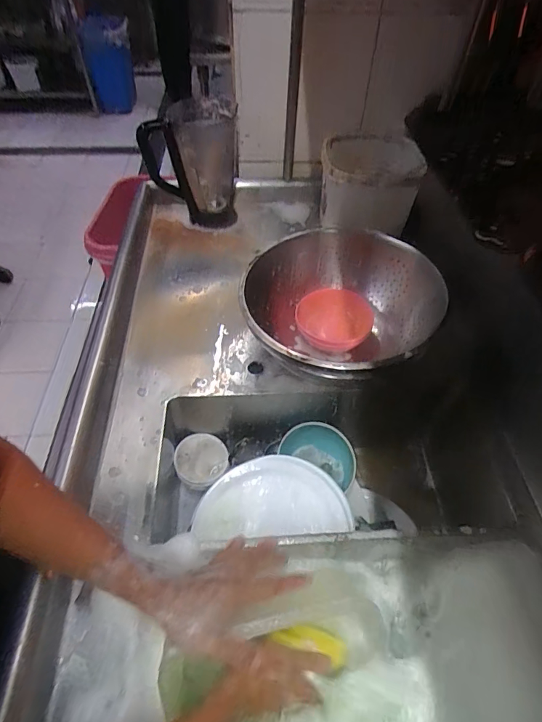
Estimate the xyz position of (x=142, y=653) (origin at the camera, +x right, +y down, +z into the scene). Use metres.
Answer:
(-0.143, 0.327, 0.468)

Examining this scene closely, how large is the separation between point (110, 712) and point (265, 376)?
0.484m

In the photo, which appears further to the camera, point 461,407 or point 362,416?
point 362,416

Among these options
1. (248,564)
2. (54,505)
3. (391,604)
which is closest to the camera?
(54,505)

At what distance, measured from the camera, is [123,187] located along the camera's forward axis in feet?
4.785

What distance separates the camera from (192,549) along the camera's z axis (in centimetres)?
55.3

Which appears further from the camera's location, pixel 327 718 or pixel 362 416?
pixel 362 416

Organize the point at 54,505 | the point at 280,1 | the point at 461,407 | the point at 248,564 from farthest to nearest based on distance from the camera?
1. the point at 280,1
2. the point at 461,407
3. the point at 248,564
4. the point at 54,505

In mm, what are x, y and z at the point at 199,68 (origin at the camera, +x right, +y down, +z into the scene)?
(-320, -1307, 1874)

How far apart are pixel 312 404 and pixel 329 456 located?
0.130 metres

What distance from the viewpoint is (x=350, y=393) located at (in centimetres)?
73.4

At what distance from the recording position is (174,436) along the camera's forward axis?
0.803m

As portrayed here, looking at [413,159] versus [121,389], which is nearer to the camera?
[121,389]

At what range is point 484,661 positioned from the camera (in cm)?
50.8

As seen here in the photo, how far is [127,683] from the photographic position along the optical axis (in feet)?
1.504

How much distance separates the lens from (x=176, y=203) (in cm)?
107.5

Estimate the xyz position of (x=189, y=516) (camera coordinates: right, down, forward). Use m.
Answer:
(-0.150, 0.285, 0.772)

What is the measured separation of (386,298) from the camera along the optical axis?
787 millimetres

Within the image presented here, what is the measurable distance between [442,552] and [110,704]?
0.449 meters

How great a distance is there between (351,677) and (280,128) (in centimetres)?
107.5

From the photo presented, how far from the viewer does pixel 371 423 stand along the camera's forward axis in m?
0.835

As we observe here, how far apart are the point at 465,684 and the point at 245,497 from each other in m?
0.387

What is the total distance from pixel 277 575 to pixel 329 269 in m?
0.551
